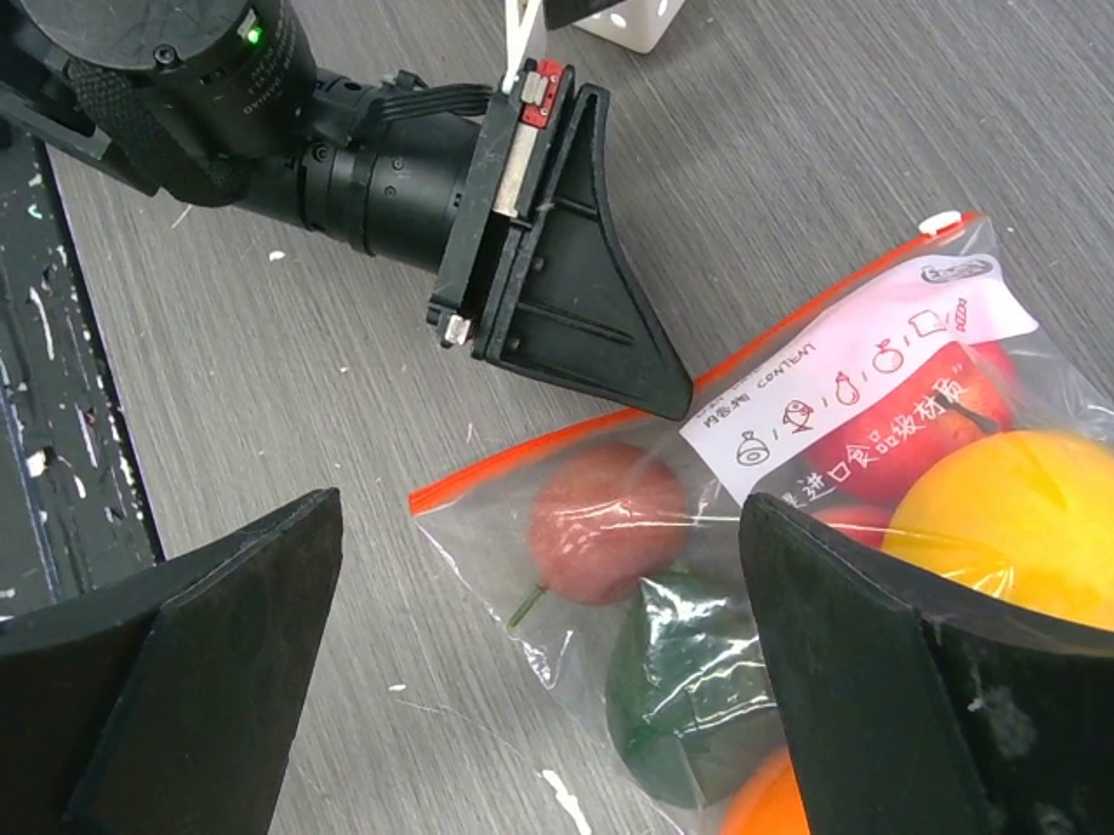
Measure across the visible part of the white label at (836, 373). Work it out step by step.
Actual size: about 12.3 cm
Edges: (701, 453), (1002, 276)
Size in the image = sqrt((1002 - 701)^2 + (453 - 276)^2) = 349 px
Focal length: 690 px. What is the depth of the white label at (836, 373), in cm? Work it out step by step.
Distance = focal length * actual size / size in the image = 690 * 12.3 / 349 = 24.3 cm
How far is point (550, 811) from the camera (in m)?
0.30
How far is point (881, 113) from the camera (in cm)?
31.8
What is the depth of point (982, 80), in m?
0.31
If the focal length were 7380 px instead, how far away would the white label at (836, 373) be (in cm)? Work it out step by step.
Distance = focal length * actual size / size in the image = 7380 * 12.3 / 349 = 260.1 cm
